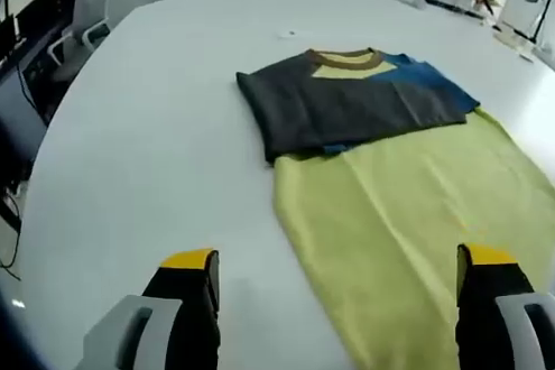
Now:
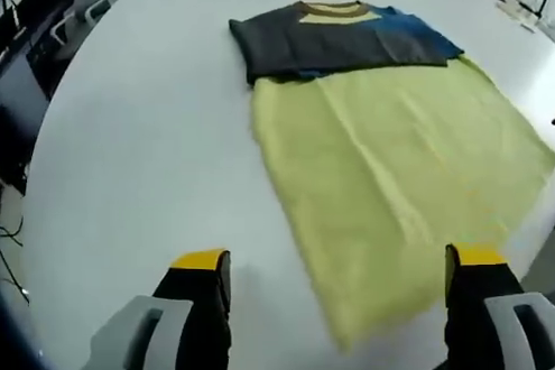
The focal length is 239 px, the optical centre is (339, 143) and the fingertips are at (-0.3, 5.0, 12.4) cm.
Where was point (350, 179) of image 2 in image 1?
[388, 271]
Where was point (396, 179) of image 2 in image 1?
[433, 265]
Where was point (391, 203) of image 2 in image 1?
[431, 291]
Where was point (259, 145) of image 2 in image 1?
[288, 238]
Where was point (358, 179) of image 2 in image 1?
[395, 270]
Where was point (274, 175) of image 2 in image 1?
[307, 267]
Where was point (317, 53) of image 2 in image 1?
[339, 120]
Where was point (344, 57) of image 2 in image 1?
[367, 122]
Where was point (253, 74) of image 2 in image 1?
[273, 151]
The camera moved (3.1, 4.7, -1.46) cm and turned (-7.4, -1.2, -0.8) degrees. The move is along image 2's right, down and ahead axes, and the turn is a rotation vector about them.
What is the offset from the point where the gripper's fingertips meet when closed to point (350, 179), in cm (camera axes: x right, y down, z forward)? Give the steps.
In image 1: (388, 271)
Lens distortion: too large to triangulate
Estimated depth ≈ 18.3 cm
Right of the camera = (x - centre x) × depth / focal length = (350 - 339) × 18.3 / 239 = 0.8 cm
Down from the camera = (y - centre y) × depth / focal length = (179 - 143) × 18.3 / 239 = 2.8 cm
From the fingertips = (right, down, depth) - fingertips = (0.8, 2.8, 18.3) - (-0.3, 5.0, 12.4) = (1.1, -2.2, 5.9) cm
Is that point where the fingertips would close? no
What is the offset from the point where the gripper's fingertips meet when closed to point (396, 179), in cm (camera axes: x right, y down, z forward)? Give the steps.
In image 1: (433, 265)
Lens distortion: too large to triangulate
Estimated depth ≈ 19.0 cm
Right of the camera ≈ 4.6 cm
Down from the camera ≈ 3.0 cm
From the fingertips = (right, down, depth) - fingertips = (4.6, 3.0, 19.0) - (-0.3, 5.0, 12.4) = (4.9, -2.0, 6.6) cm
Is that point where the fingertips would close? no
